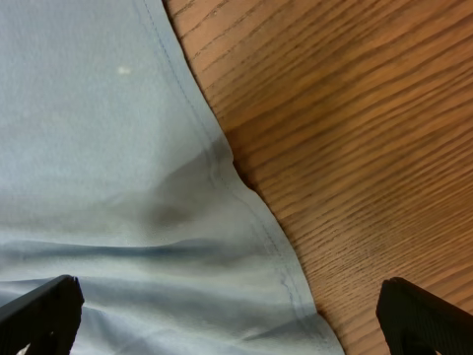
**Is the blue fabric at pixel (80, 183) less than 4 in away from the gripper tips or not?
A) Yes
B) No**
B

